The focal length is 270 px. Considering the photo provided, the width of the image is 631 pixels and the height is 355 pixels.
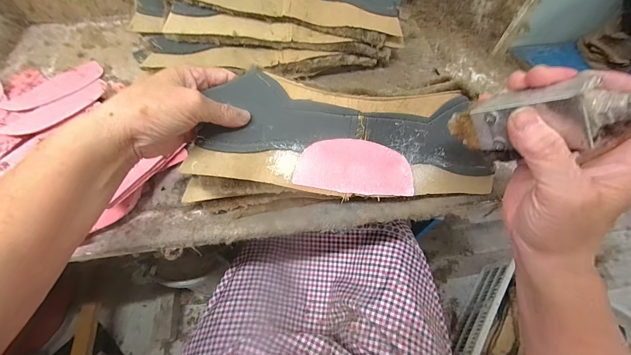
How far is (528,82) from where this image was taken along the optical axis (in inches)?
7.95

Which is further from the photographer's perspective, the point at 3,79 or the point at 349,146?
the point at 3,79

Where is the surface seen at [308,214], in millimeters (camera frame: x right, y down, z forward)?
(-9, 44, 330)

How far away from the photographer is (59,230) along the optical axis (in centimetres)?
20.2

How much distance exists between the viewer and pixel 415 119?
31.1 centimetres

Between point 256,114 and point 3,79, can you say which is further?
point 3,79

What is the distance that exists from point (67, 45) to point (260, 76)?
416 millimetres

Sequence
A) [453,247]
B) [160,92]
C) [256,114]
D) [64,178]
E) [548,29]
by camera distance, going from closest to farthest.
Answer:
1. [64,178]
2. [160,92]
3. [256,114]
4. [548,29]
5. [453,247]

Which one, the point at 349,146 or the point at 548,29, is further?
the point at 548,29

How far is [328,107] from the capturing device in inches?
11.90

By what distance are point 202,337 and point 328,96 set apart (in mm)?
431

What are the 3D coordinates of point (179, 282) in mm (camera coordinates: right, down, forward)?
(-322, 250, 651)

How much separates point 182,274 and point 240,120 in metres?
0.530

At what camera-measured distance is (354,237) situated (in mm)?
525

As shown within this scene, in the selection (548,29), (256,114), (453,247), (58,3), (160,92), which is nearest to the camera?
(160,92)

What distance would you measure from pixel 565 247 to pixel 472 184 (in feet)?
0.528

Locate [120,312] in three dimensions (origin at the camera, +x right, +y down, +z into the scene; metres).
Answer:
(-0.657, 0.455, 0.924)

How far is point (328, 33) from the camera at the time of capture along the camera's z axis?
1.316 ft

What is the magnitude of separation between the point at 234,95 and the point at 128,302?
101.1 centimetres

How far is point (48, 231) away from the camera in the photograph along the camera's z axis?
0.196m

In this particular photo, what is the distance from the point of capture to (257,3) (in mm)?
384

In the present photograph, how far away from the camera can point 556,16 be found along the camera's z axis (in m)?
0.701

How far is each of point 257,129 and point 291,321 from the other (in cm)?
35.8
